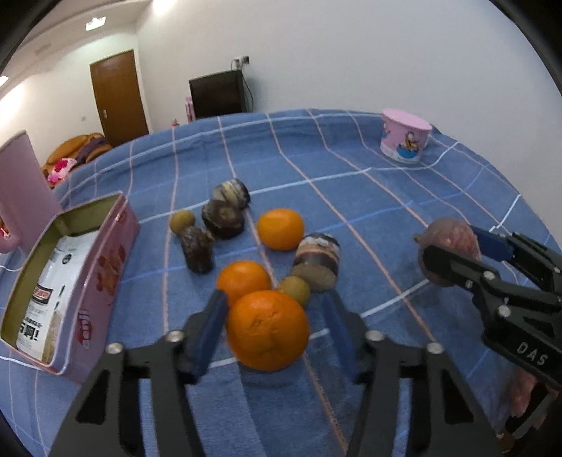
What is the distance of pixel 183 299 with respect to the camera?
0.499 feet

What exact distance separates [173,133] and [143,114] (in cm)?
429.3

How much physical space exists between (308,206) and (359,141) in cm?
25.7

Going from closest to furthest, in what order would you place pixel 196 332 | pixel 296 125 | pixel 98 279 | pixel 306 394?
pixel 196 332
pixel 306 394
pixel 98 279
pixel 296 125

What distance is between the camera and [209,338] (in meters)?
0.081

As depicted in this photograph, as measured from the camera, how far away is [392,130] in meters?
0.309

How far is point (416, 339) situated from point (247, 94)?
180.1 cm

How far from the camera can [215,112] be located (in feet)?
5.173

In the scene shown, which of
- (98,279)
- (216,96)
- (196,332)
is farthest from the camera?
(216,96)

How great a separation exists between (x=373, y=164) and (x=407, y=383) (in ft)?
1.047

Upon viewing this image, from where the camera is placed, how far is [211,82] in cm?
137.0

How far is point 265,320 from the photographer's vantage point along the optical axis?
9.7cm

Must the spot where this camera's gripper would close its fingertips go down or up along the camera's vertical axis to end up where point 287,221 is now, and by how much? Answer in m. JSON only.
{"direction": "up", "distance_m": 0.050}

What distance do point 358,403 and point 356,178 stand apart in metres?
0.266

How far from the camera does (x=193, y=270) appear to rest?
0.162m

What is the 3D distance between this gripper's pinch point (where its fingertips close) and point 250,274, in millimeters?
21

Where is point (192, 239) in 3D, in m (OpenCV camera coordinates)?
(-0.063, -0.001, 0.155)

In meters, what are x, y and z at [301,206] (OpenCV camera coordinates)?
(0.029, -0.037, 0.233)

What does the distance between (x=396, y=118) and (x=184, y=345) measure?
0.420 meters

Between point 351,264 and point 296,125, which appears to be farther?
point 296,125

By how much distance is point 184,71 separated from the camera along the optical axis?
1.749 m

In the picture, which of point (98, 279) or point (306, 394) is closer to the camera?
point (306, 394)

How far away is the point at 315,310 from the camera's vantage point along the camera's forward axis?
0.471ft

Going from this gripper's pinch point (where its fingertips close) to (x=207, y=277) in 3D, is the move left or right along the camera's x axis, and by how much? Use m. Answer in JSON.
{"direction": "left", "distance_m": 0.055}

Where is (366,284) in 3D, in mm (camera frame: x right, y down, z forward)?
(72, 35, 156)

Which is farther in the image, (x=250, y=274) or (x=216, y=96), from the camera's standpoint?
(x=216, y=96)

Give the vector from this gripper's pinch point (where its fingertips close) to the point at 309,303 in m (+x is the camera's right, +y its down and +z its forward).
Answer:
(0.025, 0.011, 0.017)
